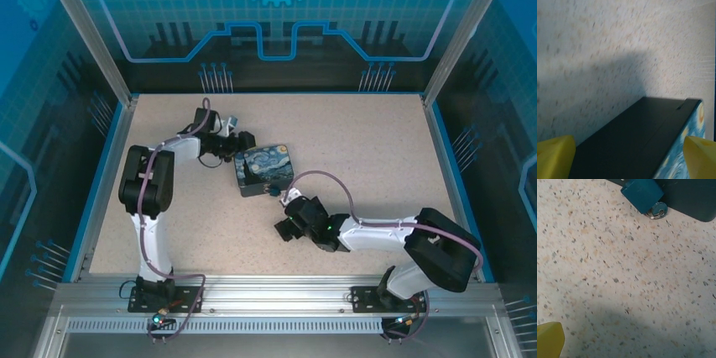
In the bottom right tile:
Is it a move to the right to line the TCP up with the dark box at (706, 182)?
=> Yes.
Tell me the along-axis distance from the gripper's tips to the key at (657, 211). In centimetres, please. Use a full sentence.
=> The approach depth from the fingertips to the key at (657, 211) is about 8.4 cm.
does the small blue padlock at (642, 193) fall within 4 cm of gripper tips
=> No.
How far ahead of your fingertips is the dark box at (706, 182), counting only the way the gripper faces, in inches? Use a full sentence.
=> Only counting the approach direction, the dark box at (706, 182) is forward of the fingertip plane by 2.4 in.
